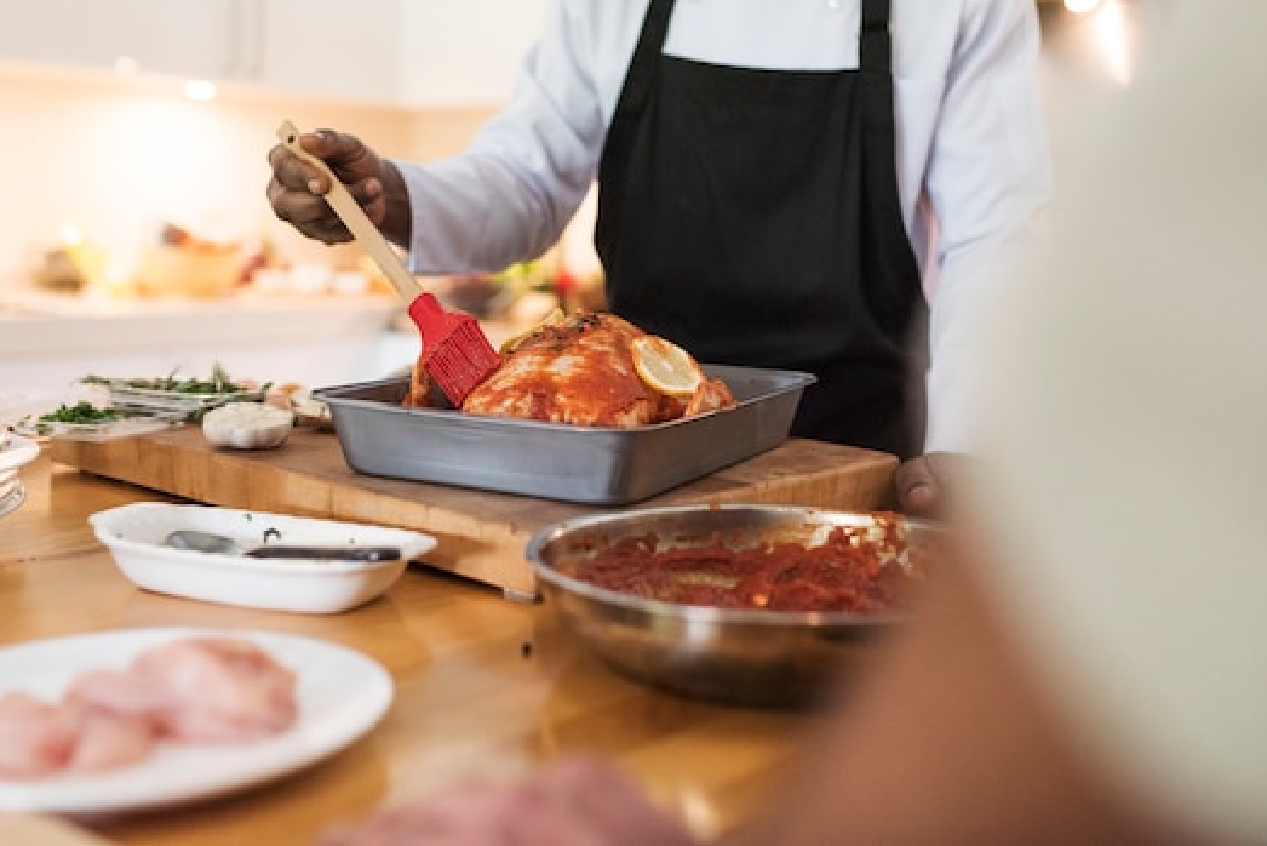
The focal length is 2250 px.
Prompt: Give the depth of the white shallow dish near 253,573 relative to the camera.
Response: around 1.41 m

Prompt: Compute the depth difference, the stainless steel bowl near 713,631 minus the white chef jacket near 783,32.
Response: around -1.02 m

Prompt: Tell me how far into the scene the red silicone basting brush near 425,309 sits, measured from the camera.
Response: around 1.77 m

